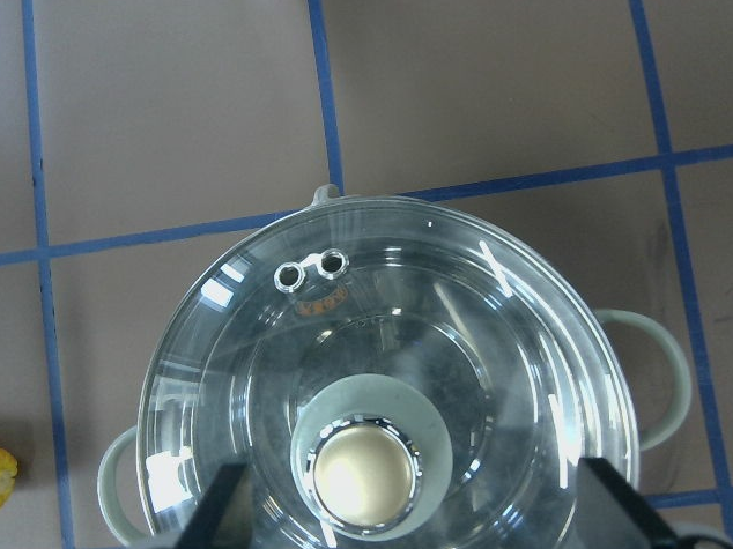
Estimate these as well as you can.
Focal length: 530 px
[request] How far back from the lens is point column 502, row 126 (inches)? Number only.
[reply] 15.6
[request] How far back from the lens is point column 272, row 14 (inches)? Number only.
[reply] 16.6
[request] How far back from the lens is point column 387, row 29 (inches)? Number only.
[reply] 16.1
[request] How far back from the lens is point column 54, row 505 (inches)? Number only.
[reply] 16.5
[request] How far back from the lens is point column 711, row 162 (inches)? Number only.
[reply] 14.8
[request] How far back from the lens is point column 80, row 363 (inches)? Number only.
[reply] 16.7
